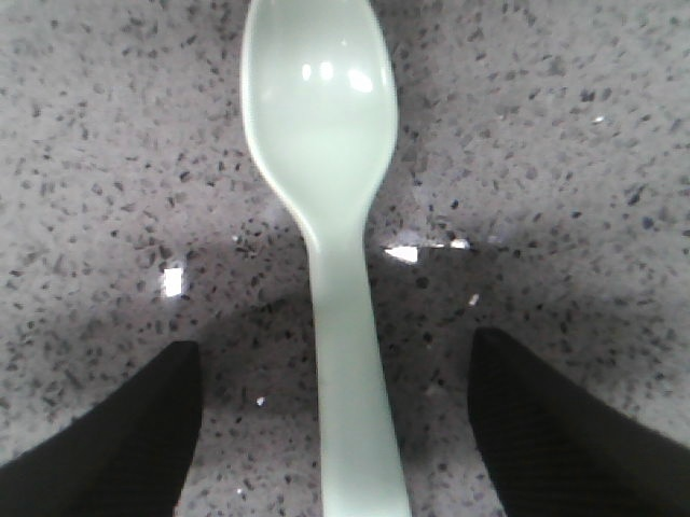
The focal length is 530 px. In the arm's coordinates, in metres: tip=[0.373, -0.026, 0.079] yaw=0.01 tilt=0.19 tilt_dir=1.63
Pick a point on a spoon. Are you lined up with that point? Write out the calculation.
Spoon: at (325, 195)
Going straight down, the gripper lands at: (333, 370)
Offset right in the image ~ -0.003 m
Offset up in the image ~ 0.040 m
Image right, in the arm's axes = (cos(yaw), sin(yaw)) = (cos(0.01), sin(0.01)) = (1.000, 0.010)
Image up, in the arm's axes = (-sin(yaw), cos(yaw)) = (-0.010, 1.000)
Move = offset right * image right + offset up * image up = -0.003 * (1.000, 0.010) + 0.040 * (-0.010, 1.000) = (-0.003, 0.040) m
Goal = tip + move = (0.373, -0.026) + (-0.003, 0.040) = (0.370, 0.014) m
Distance to move = sqrt((-0.003)**2 + 0.040**2) = 0.040 m
Lined up (within 0.02 m)? 0.040 >= 0.02, so no
